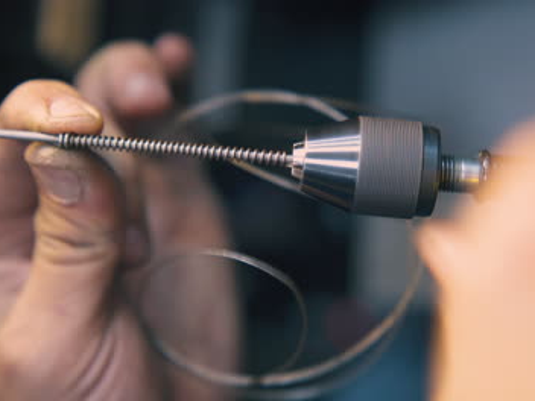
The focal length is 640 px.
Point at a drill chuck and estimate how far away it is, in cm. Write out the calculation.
Position in the image: (382, 167)
Edges: (292, 160), (485, 175)
Size in the image = sqrt((485 - 292)**2 + (175 - 160)**2) = 194 px
Physical size ~ 4.9 cm
Depth = focal length * physical size / size in the image = 640 * 4.9 / 194 = 16.2 cm
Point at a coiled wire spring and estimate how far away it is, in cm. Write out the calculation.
Position in the image: (174, 148)
Edges: (58, 138), (289, 160)
Size in the image = sqrt((289 - 58)**2 + (160 - 138)**2) = 232 px
Physical size ~ 6.1 cm
Depth = focal length * physical size / size in the image = 640 * 6.1 / 232 = 16.8 cm
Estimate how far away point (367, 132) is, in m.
0.16
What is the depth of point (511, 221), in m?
0.18
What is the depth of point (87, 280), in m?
0.21
